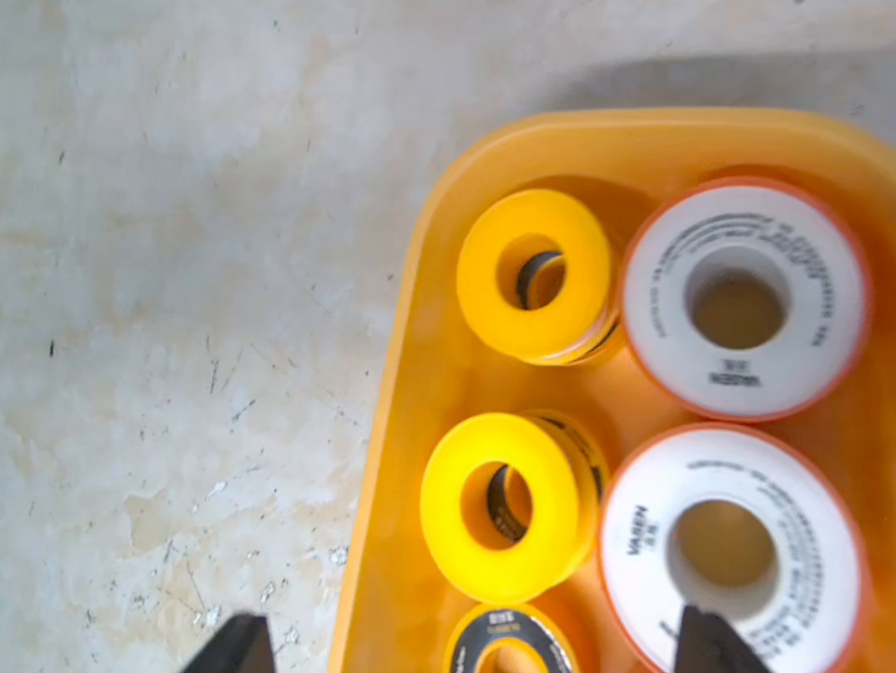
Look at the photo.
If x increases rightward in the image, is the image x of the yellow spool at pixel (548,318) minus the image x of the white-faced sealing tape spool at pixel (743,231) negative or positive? negative
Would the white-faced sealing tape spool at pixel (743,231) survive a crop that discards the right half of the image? no
